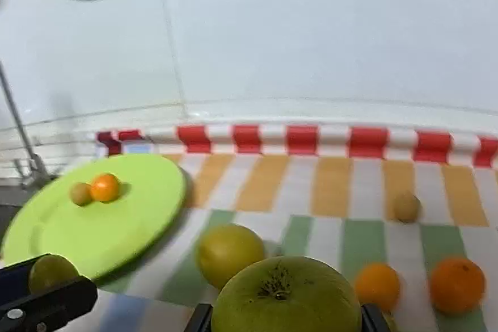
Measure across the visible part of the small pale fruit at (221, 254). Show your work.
Actual size ≈ 4.7 cm
Endpoints: (200, 270), (253, 232)
Size in pixels = √((253 − 200)² + (270 − 232)²) = 65 px
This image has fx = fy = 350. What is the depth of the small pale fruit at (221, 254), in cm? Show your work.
Distance from the camera = focal length × actual size / size in pixels = 350 × 4.7 / 65 = 25.3 cm
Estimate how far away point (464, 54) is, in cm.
31.8
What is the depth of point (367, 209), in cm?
32.7
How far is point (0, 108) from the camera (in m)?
0.472
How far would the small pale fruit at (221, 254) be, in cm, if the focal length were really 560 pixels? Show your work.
Distance from the camera = focal length × actual size / size in pixels = 560 × 4.7 / 65 = 40.5 cm
